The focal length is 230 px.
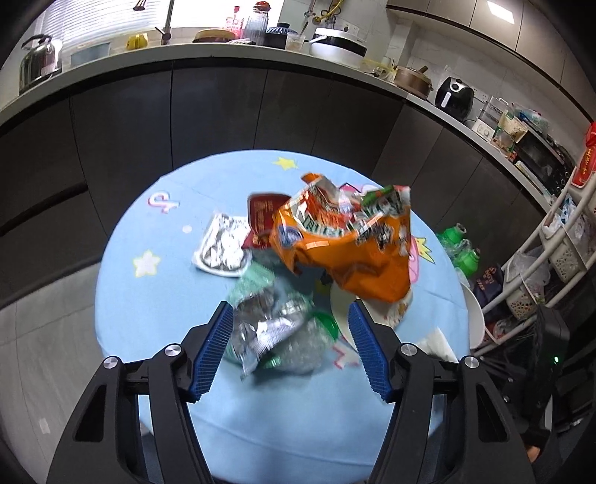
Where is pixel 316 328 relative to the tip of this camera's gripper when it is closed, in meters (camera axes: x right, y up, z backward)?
(0.019, -0.027, -0.041)

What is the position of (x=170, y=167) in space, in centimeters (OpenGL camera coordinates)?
(-44.1, 29.8, -70.6)

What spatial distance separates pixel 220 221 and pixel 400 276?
0.721ft

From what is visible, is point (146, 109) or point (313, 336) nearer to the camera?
point (313, 336)

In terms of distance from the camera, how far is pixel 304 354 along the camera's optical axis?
171 millimetres

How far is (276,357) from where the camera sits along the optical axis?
16.6cm

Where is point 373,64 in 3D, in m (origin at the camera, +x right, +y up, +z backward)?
(0.643, 1.480, -1.290)

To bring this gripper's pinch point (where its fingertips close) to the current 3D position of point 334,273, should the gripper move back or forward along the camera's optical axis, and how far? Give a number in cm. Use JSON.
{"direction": "forward", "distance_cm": 5.3}

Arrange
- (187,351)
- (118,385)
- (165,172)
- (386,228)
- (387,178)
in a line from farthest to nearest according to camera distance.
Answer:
(387,178), (165,172), (386,228), (187,351), (118,385)

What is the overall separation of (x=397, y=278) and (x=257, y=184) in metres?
0.274

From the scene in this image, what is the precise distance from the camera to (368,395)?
189mm

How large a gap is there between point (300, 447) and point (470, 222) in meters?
1.471

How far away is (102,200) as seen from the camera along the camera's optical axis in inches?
23.40

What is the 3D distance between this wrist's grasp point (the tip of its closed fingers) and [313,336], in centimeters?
5.4

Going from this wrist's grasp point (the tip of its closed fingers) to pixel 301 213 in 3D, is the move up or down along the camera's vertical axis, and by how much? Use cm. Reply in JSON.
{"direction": "up", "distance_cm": 7.0}

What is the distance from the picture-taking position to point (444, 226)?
1247 millimetres

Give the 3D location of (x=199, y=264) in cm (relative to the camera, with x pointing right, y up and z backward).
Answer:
(-10.3, -1.6, -24.1)

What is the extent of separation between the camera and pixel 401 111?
1.188m

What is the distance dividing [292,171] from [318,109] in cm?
68.1

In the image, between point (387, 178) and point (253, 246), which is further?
point (387, 178)

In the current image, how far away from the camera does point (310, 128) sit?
37.62 inches

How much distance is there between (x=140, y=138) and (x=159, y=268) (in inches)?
23.69

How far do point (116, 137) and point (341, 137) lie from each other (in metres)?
1.056

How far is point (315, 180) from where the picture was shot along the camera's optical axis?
23.4cm

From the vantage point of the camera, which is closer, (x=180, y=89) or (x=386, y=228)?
(x=386, y=228)

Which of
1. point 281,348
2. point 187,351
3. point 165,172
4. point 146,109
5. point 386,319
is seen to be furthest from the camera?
point 165,172

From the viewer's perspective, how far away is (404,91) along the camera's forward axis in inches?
41.70
